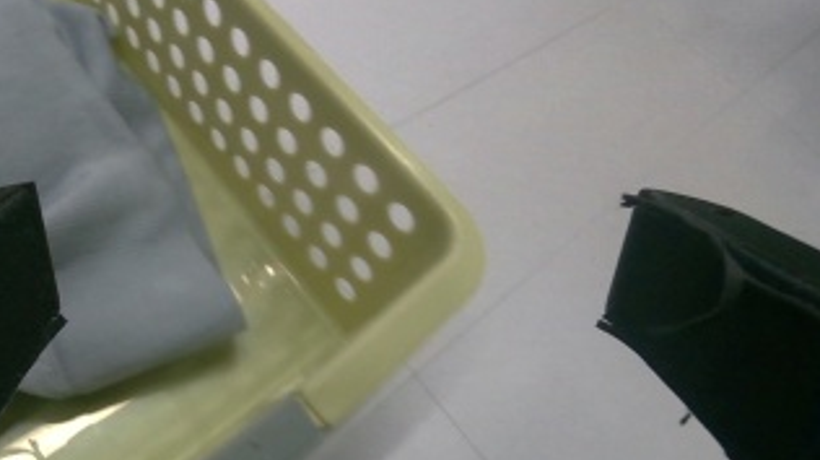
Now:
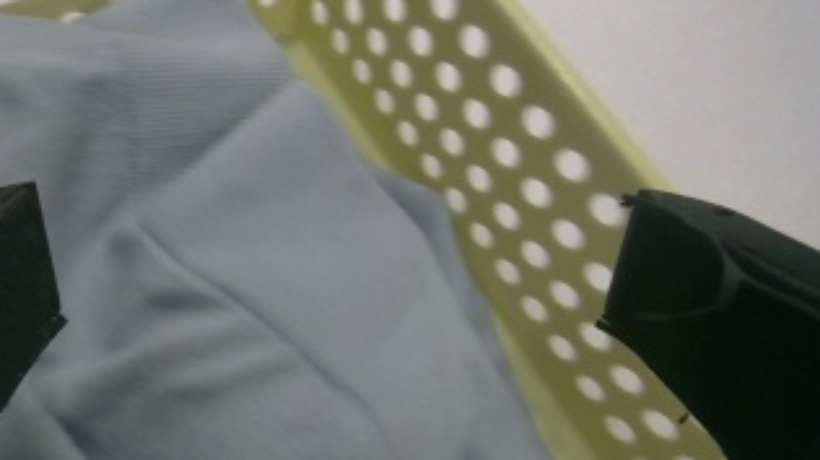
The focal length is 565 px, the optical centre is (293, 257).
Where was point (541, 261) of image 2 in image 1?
[156, 33]
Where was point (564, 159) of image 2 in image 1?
out of view
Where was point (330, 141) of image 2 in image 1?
out of view
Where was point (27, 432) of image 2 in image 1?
out of view
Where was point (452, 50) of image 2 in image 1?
out of view
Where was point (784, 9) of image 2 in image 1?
out of view
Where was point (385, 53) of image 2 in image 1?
out of view
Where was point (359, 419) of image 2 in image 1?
out of view
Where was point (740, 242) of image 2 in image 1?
on the gripper
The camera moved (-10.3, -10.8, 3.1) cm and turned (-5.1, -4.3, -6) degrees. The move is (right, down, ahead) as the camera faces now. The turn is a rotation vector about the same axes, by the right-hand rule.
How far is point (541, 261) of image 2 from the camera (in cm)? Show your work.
Match in image 1: (156, 33)
Lens distortion: small
With the camera's turn undone = (156, 33) rotated by (5.1, 4.3, 6) degrees = (223, -35)
Shift in x = 223 − 541 = -318 px
Pixels from centre = 223 − 293 = -70 px
Depth = (focal length × move right − pixels from centre × move ahead) / shift = (565 × (-10.3) − (-70) × 3.1) / (-318) = (-5819.5 − (-217)) / (-318) = -5602.5 / (-318) = 17.6 cm
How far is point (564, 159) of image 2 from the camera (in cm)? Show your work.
Match in image 1: out of view, so can't triangulate
Estimated depth ≈ 15.3 cm
